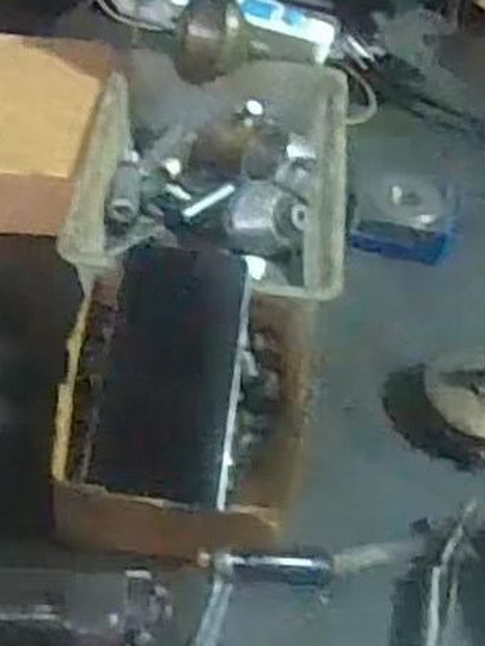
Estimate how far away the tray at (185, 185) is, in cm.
69.0
